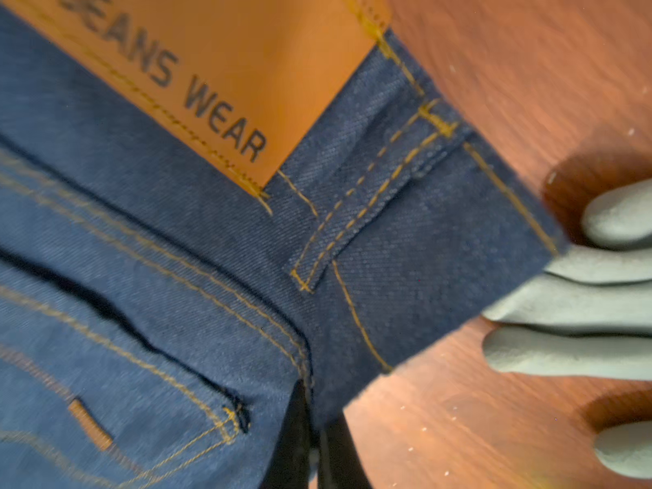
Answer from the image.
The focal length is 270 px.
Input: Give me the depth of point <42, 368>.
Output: approx. 106 millimeters
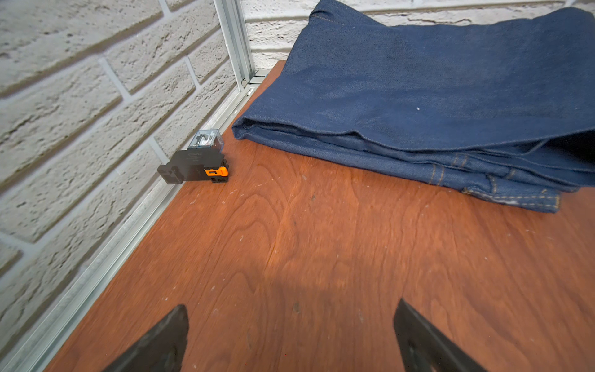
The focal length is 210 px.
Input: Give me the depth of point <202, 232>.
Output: approx. 197 millimeters
